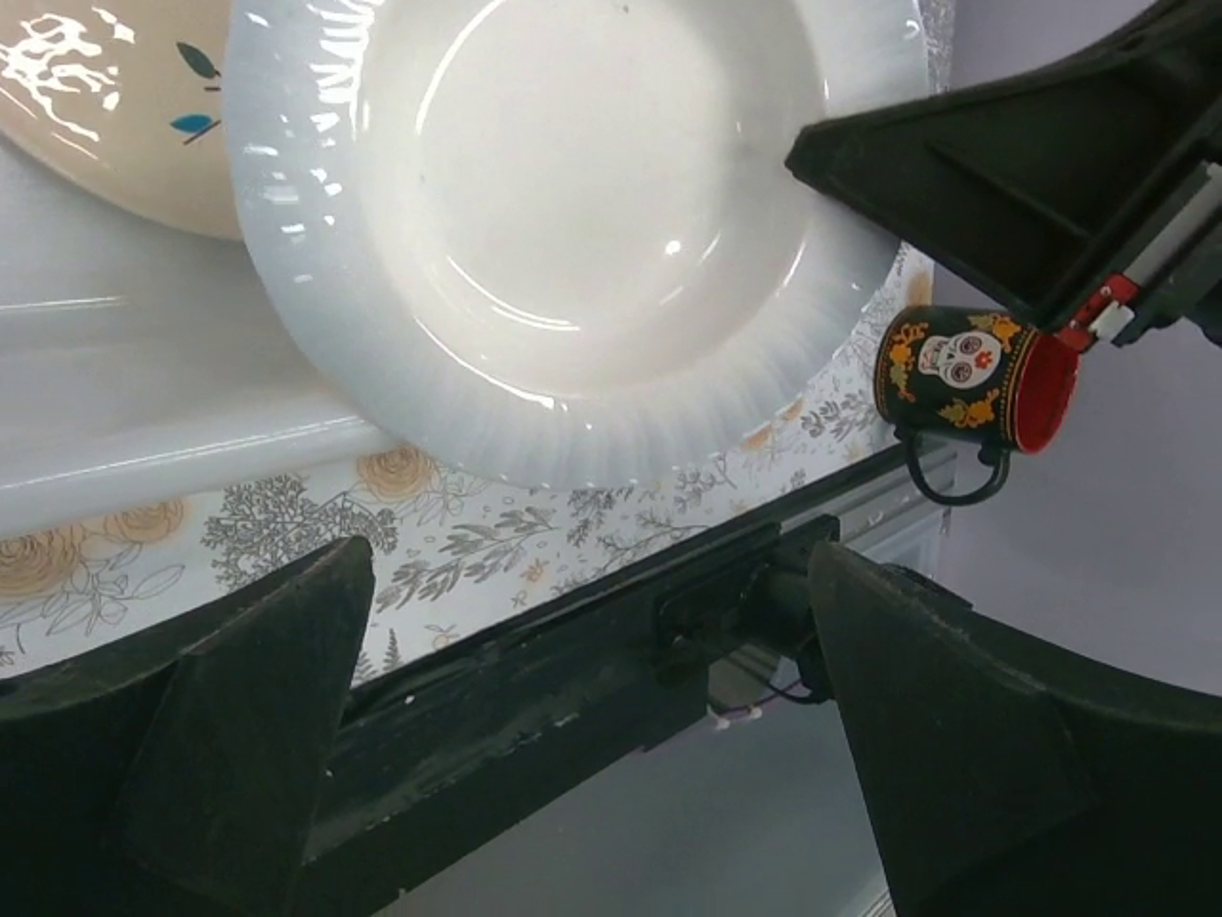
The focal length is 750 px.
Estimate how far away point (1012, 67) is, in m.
0.580
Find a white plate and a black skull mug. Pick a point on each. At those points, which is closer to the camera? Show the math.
White plate: pixel (573, 211), depth ≈ 21.3 cm
Black skull mug: pixel (965, 373), depth ≈ 54.0 cm
Compare the depths: 21.3 < 54.0
Closer: white plate
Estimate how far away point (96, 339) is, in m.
0.262
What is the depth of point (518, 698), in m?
0.436
